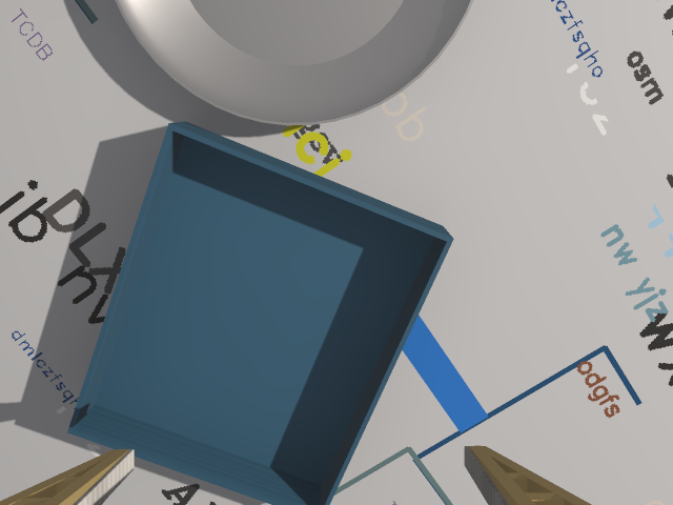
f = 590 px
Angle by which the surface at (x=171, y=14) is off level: 26°
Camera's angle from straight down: 14°
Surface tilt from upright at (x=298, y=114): 50°
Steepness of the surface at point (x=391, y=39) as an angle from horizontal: 25°
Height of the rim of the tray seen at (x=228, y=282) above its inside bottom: 2.4 centimetres
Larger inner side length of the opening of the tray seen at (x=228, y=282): 14.1 centimetres
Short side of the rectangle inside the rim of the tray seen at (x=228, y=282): 11.8 centimetres
